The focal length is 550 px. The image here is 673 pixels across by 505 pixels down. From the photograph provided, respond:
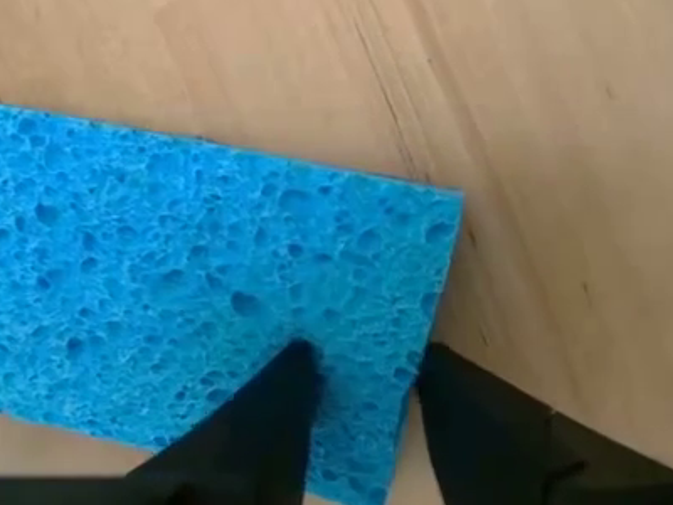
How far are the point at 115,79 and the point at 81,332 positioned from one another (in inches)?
2.13

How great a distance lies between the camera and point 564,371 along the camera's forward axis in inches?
4.28

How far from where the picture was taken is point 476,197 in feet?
0.355

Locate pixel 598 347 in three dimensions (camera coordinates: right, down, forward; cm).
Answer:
(5.1, 1.9, 10.8)

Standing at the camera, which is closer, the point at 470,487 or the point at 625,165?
the point at 470,487

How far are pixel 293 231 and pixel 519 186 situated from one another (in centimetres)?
4.5

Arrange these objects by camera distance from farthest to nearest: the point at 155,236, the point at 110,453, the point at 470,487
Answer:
the point at 110,453, the point at 155,236, the point at 470,487

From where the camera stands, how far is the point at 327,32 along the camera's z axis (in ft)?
0.359

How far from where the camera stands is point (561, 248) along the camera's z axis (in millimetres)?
107

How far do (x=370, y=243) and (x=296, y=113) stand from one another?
35 mm

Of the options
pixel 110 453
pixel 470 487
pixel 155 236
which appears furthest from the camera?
pixel 110 453

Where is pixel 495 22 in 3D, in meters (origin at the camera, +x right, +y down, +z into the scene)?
(0.030, -0.043, 0.105)

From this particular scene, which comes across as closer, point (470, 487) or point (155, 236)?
point (470, 487)

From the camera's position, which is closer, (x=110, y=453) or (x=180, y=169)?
(x=180, y=169)

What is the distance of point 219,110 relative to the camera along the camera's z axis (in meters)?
0.114

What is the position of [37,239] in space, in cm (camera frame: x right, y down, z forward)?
(-5.8, -0.2, 10.3)

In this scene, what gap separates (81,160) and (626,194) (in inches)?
4.02

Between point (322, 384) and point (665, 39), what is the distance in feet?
0.288

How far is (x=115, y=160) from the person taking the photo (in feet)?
0.326

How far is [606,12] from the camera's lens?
102 millimetres

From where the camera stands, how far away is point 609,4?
102 millimetres

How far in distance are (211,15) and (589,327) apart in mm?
98

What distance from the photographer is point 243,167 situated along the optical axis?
9.6 cm
